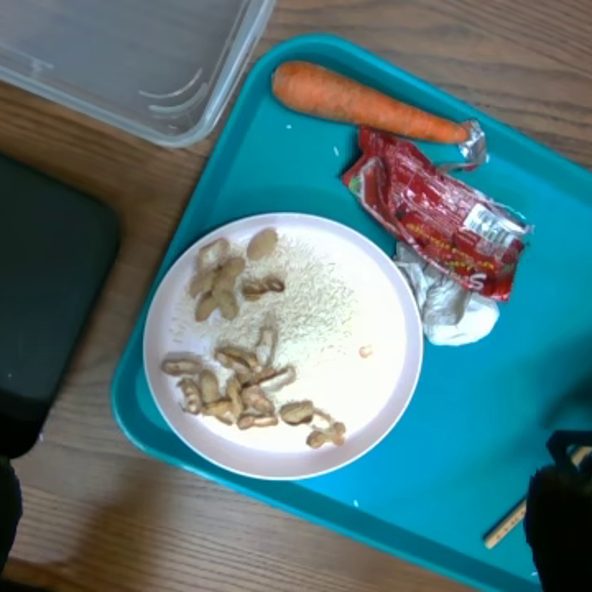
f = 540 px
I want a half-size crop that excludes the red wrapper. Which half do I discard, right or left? right
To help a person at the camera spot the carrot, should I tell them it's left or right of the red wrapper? left
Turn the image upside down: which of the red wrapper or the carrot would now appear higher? the red wrapper
